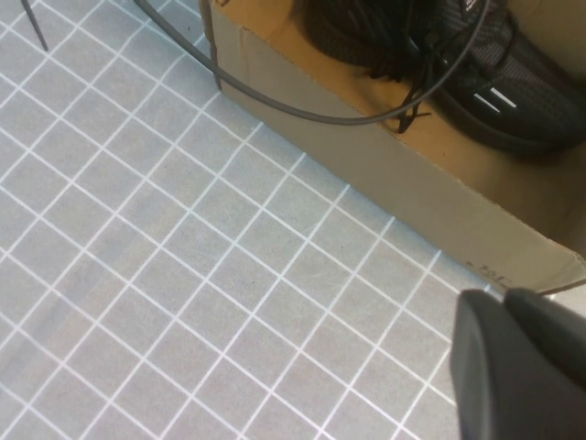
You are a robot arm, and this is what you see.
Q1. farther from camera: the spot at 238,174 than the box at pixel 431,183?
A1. Yes

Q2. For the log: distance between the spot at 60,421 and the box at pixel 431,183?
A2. Roughly 32.7 cm.

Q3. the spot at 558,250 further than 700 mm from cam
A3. No

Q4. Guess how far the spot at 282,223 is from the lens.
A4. That's 47.3 cm.

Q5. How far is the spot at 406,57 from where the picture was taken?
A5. It's about 47.3 cm away.

